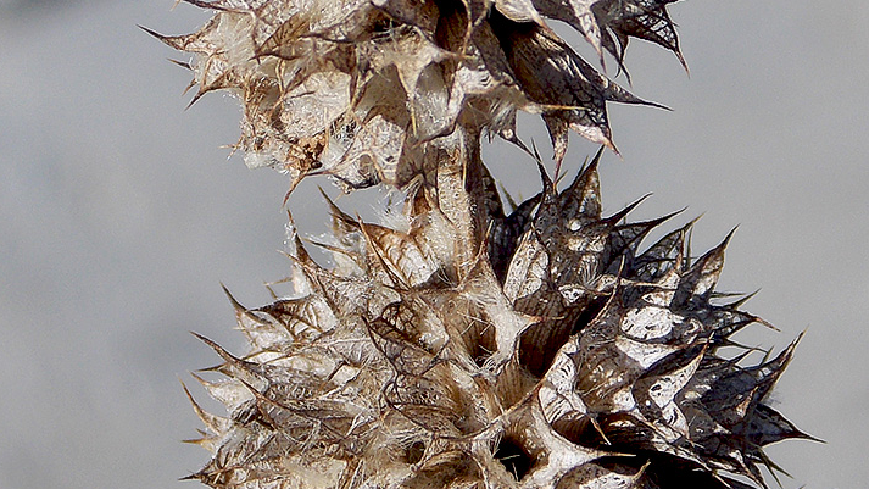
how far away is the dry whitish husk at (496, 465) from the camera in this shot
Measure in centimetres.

Depth: 10.1cm.

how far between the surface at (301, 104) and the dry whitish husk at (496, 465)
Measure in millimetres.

Best guess: 20mm.

